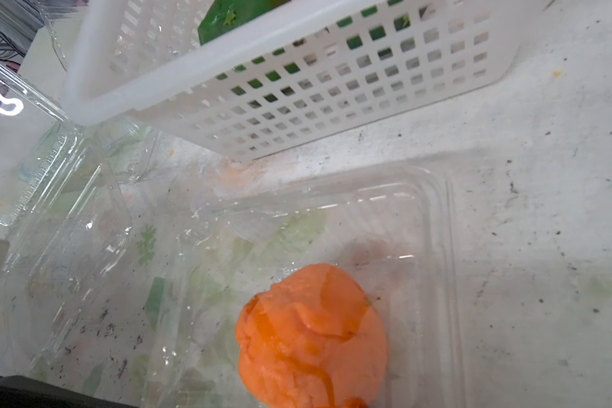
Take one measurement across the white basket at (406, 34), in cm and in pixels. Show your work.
True size ≈ 24.1 cm
Edge pixels: (76, 46), (517, 46)
Apparent size = 517 − 76 = 441 px
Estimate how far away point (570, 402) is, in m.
0.14
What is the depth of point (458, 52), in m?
0.16
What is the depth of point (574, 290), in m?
0.15
